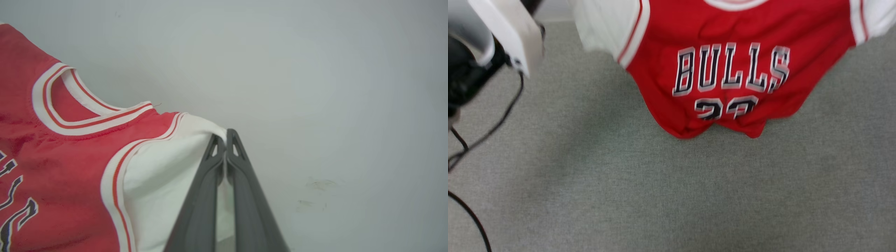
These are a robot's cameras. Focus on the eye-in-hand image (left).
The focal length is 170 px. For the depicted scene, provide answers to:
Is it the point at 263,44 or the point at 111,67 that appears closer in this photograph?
the point at 263,44

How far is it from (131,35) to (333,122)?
56.8 centimetres

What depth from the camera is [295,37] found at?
1.142ft

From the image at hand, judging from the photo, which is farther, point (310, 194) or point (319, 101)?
point (310, 194)

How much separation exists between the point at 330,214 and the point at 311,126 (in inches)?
12.52

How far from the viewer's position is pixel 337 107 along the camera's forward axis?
0.372 meters

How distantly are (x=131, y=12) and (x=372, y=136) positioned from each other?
66.1 centimetres

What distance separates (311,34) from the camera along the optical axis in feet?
1.094

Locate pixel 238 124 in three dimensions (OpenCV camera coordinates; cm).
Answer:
(4.2, 0.3, 48.0)

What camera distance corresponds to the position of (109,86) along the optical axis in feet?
1.838

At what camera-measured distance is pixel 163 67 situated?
472mm

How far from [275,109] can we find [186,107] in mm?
251

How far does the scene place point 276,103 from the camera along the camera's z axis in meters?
0.423

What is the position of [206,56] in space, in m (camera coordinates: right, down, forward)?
(-0.042, -0.167, 0.425)

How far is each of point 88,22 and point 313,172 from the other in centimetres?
77.8

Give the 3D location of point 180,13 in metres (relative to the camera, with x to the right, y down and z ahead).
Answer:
(-0.099, -0.260, 0.398)

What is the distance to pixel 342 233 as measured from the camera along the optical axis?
53.5 cm

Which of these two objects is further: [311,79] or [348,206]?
[348,206]

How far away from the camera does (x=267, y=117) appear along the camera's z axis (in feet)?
1.464

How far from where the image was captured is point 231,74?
1.398ft

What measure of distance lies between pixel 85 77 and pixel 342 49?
29.37 inches
